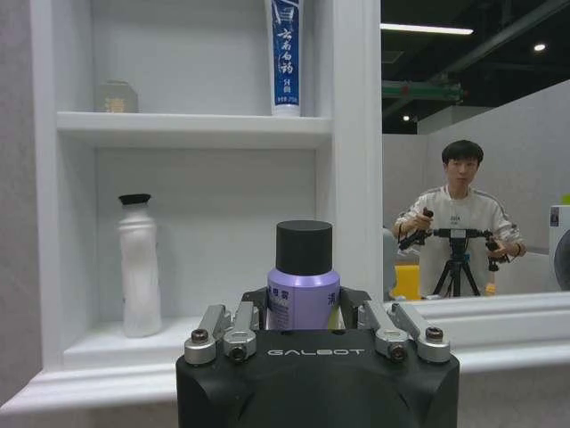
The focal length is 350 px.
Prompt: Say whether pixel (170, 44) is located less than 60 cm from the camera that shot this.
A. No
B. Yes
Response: B

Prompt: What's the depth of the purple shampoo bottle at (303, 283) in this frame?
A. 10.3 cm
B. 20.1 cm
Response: B

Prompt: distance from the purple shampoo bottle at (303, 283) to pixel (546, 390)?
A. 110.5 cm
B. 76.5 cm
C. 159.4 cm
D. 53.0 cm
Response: D

